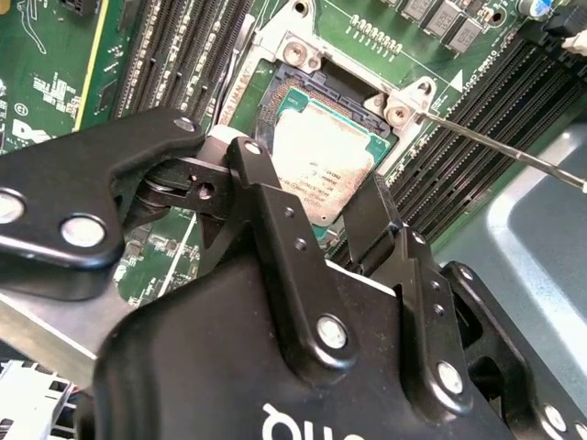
- Along the viewing direction, how far away is the spot at pixel (375, 244) in cm? Reply in plain English.
- Roughly 13.2 cm.
- Who is nearer to the camera, the spot at pixel (422, 91) or the spot at pixel (507, 368)? Reply in plain English.
- Looks like the spot at pixel (507, 368).
- Is it the case that the spot at pixel (271, 38) lies farther from the camera than the spot at pixel (495, 316)? Answer yes or no.
- yes
- Find the distance between the spot at pixel (278, 31) and the camera. (Unit: cm) Reply in plain English.
- Roughly 13.0 cm.
- What distance is the spot at pixel (570, 314) from the camera at in cm? Reply in plain English.
- Roughly 12.7 cm from the viewpoint.
